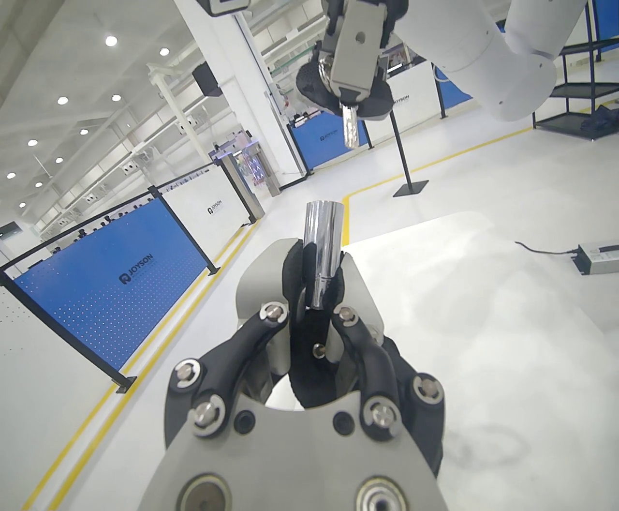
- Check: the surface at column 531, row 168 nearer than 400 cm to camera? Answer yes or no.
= yes
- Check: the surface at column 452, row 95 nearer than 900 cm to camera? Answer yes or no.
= yes
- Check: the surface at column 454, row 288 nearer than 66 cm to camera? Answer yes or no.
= yes
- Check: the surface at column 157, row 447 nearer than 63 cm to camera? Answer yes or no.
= no
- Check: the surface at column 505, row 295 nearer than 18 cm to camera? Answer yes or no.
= no
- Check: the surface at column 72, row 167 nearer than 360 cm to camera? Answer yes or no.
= no
